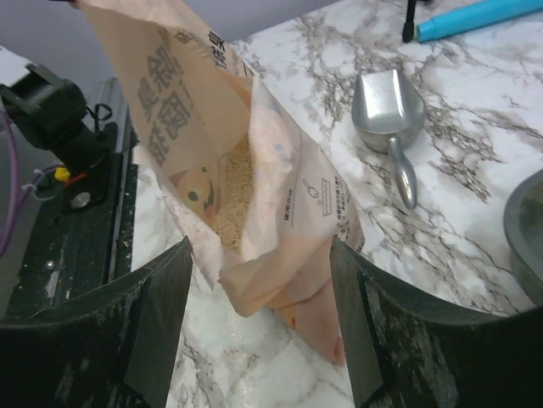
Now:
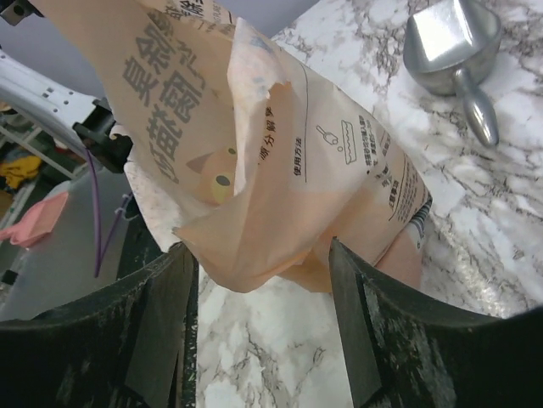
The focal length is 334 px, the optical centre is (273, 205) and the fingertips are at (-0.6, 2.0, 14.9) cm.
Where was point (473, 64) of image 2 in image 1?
[403, 135]
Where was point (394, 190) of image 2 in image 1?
[346, 236]
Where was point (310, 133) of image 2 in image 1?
[298, 186]
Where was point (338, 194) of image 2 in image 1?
[315, 239]
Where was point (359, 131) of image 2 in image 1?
[334, 189]
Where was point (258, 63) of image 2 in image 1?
[276, 128]
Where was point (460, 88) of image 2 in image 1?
[393, 154]
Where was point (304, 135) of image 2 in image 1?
[294, 187]
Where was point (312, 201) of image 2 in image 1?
[295, 243]
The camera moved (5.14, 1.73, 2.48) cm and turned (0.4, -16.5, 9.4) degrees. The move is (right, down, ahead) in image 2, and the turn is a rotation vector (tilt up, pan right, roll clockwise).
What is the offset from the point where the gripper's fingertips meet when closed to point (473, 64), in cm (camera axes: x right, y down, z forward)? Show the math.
Match in image 1: (403, 135)
Lens distortion: small
Without the rotation = (403, 135) rotated by (-0.4, 16.5, -9.4) degrees = (514, 93)
Shift in x = 514 - 473 = 41 px
Pixels from centre = 514 - 273 = 241 px
Depth = (focal length · move right - pixels from centre · move ahead) / shift = (334 · 5.14 - 241 · 2.48) / 41 = (1716.76 - 597.68) / 41 = 1119.08 / 41 = 27.3 cm
Right of the camera ≈ 16.6 cm
Down from the camera ≈ -11.7 cm
From the fingertips = (right, down, depth) - fingertips = (16.6, -11.7, 27.3) - (-0.6, 2.0, 14.9) = (17.2, -13.7, 12.4) cm
If I closed now, would that point be between the fingertips? no
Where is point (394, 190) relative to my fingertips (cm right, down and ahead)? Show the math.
Match in image 1: (346, 236)
Lens distortion: small
Without the rotation = (346, 236) rotated by (-0.4, 16.5, -9.4) degrees = (462, 220)
Shift in x = 462 - 394 = 68 px
Pixels from centre = 462 - 273 = 189 px
Depth = (focal length · move right - pixels from centre · move ahead) / shift = (334 · 5.14 - 189 · 2.48) / 68 = (1716.76 - 468.72) / 68 = 1248.04 / 68 = 18.4 cm
Right of the camera = (x - centre x) · depth / focal length = (394 - 273) · 18.4 / 334 = 6.7 cm
Down from the camera = (y - centre y) · depth / focal length = (190 - 205) · 18.4 / 334 = -0.8 cm
From the fingertips = (right, down, depth) - fingertips = (6.7, -0.8, 18.4) - (-0.6, 2.0, 14.9) = (7.3, -2.8, 3.5) cm
If I closed now, would that point be between the fingertips? no
